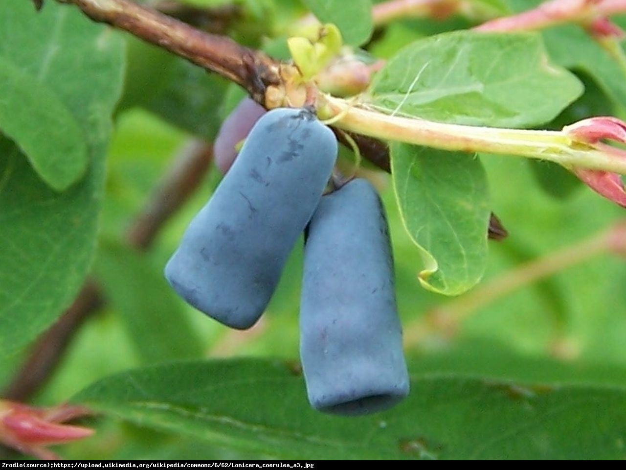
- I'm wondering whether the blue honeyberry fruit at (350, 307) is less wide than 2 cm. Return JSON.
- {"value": true}
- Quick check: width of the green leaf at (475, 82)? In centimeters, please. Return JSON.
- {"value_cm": 0.9}
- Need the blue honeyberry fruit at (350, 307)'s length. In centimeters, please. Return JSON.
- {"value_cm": 2.0}
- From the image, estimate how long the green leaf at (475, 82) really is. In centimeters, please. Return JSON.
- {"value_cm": 2.0}
